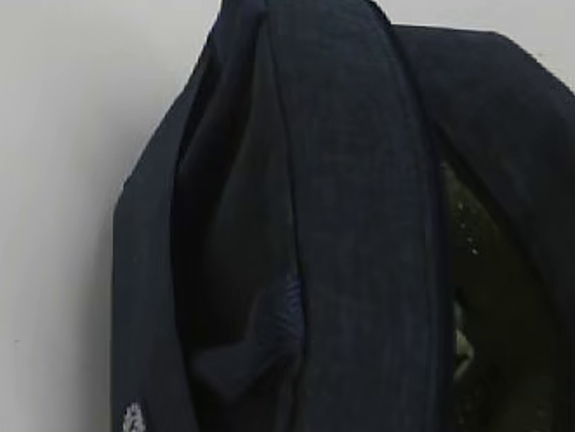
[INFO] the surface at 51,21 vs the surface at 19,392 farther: surface at 51,21
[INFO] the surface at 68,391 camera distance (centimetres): 39.9
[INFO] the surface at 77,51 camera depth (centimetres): 48.9
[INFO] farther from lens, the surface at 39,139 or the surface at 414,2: surface at 414,2
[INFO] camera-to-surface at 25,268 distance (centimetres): 41.9
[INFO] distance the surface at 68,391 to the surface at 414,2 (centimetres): 33.7
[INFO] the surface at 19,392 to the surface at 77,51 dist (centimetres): 20.2
